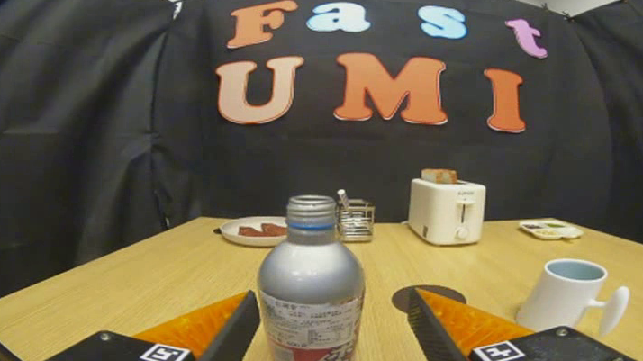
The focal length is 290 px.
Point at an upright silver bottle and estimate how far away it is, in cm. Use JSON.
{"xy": [312, 291], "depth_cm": 16.9}
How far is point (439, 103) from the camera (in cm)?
87.3
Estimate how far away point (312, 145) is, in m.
0.941
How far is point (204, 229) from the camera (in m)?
0.756
